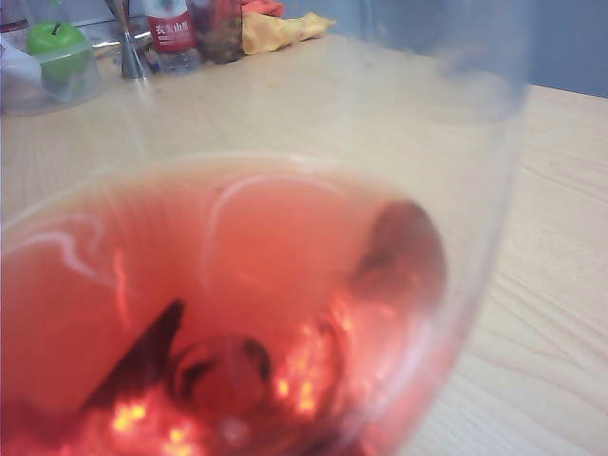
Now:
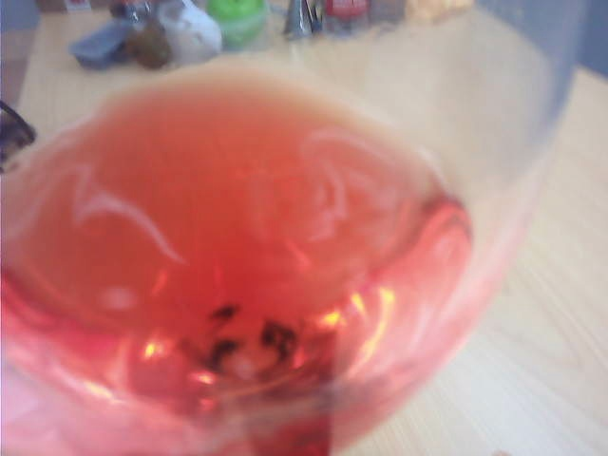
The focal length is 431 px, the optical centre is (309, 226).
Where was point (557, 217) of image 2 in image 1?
[391, 165]
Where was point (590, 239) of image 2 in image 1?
[424, 176]
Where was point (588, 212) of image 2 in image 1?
[421, 157]
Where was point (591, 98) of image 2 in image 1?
[420, 81]
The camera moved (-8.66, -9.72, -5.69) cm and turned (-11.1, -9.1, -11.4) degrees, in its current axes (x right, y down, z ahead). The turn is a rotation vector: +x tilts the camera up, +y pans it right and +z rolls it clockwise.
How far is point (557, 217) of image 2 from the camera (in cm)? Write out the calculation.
Match in image 1: (391, 165)
Lens distortion: small
Corrected for the turn = (391, 165) rotated by (11.1, 9.1, 11.4) degrees = (491, 98)
Shift in y = 98 - 217 = -119 px
Pixels from centre = 98 - 226 = -128 px
Depth = (focal length * move down - pixels from centre * move ahead) / shift = (431 * (-9.72) - (-128) * (-5.69)) / (-119) = (-4189.32 - 728.32) / (-119) = -4917.64 / (-119) = 41.3 cm
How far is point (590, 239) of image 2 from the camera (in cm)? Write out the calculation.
Match in image 1: (424, 176)
Lens distortion: small
Corrected for the turn = (424, 176) rotated by (11.1, 9.1, 11.4) degrees = (525, 117)
Shift in y = 117 - 239 = -122 px
Pixels from centre = 117 - 226 = -109 px
Depth = (focal length * move down - pixels from centre * move ahead) / shift = (431 * (-9.72) - (-109) * (-5.69)) / (-122) = (-4189.32 - 620.21) / (-122) = -4809.53 / (-122) = 39.4 cm
